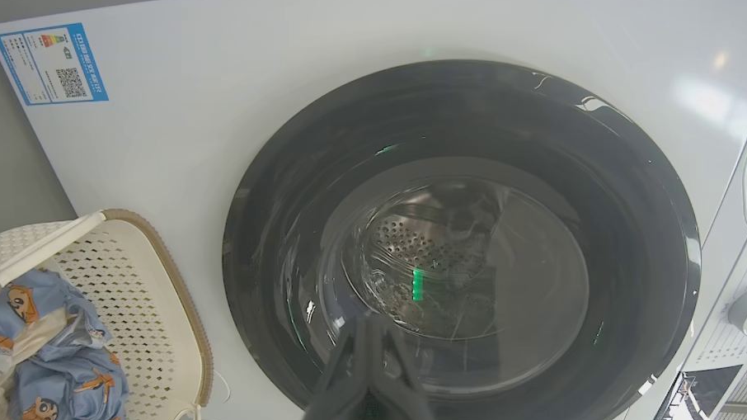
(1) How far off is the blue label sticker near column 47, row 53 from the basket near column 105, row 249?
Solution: 7.6 inches
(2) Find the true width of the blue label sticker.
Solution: 2.5 inches
